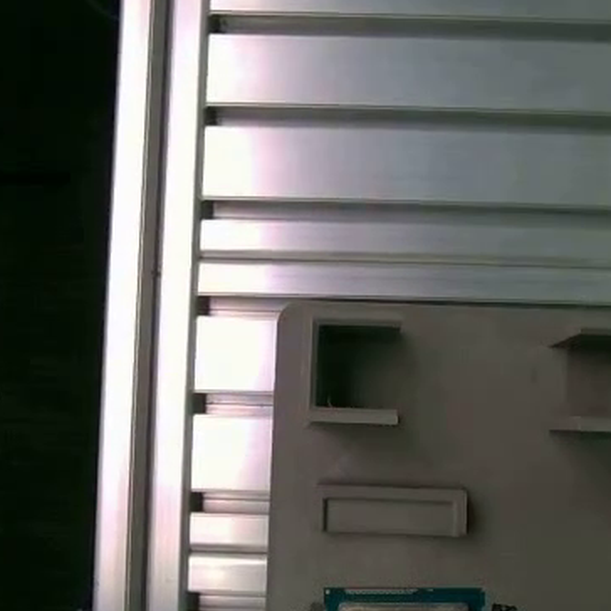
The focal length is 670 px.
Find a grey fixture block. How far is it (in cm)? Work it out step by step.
Position in the image: (353, 509)
Opposite edges: (320, 508), (465, 513)
Size in pixels = √((465 − 320)² + (513 − 508)²) = 145 px
Actual size ≈ 5.4 cm
Depth = focal length × actual size ÷ size in pixels = 670 × 5.4 ÷ 145 = 25.0 cm
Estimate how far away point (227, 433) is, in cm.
26.9
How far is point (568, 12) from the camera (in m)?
0.277
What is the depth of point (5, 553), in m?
1.101
